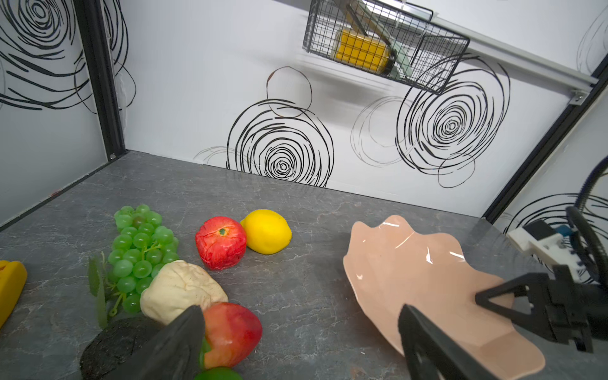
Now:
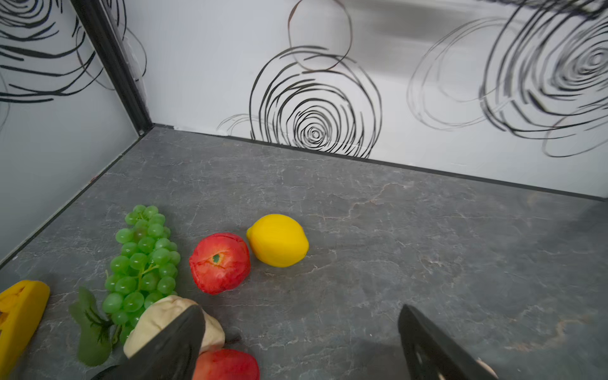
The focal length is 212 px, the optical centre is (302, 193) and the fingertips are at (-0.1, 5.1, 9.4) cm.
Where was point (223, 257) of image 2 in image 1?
[228, 231]
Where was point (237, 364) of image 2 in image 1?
[246, 312]
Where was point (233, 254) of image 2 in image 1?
[237, 228]
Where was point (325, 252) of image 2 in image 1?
[302, 245]
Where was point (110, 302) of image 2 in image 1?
[121, 265]
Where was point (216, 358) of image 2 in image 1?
[229, 304]
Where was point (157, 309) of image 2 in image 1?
[176, 265]
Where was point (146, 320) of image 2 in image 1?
[167, 270]
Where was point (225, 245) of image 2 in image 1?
[230, 221]
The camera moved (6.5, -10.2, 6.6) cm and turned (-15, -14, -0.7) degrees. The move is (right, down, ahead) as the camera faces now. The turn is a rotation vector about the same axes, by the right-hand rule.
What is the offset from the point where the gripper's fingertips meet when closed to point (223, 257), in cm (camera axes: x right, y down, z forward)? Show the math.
Match in image 1: (228, 231)
Lens distortion: small
With the camera's turn undone = (228, 231) rotated by (15, 14, 0.7) degrees = (283, 174)
Disparity in y = 174 - 257 = -83 px
Pixels from centre = 174 - 193 = -19 px
Depth = (focal length × move down - pixels from centre × move ahead) / disparity = (212 × (-10.2) - (-19) × 6.6) / (-83) = (-2162.4 - (-125.4)) / (-83) = -2037 / (-83) = 24.5 cm
Right of the camera ≈ -9.2 cm
Down from the camera ≈ 6.9 cm
Offset = (right, down, depth) - fingertips = (-9.2, 6.9, 24.5) - (-0.1, 5.1, 9.4) = (-9.1, 1.8, 15.1) cm
Between the fingers? no
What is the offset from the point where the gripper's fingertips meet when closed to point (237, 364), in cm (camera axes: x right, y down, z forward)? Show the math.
Match in image 1: (246, 312)
Lens distortion: small
With the camera's turn undone = (246, 312) rotated by (15, 14, 0.7) degrees = (301, 244)
Disparity in y = 244 - 364 = -120 px
Pixels from centre = 244 - 193 = 51 px
Depth = (focal length × move down - pixels from centre × move ahead) / disparity = (212 × (-10.2) - 51 × 6.6) / (-120) = (-2162.4 - 336.6) / (-120) = -2499 / (-120) = 20.8 cm
Right of the camera ≈ -6.4 cm
Down from the camera ≈ 15.7 cm
Offset = (right, down, depth) - fingertips = (-6.4, 15.7, 20.8) - (-0.1, 5.1, 9.4) = (-6.3, 10.6, 11.4) cm
Between the fingers? no
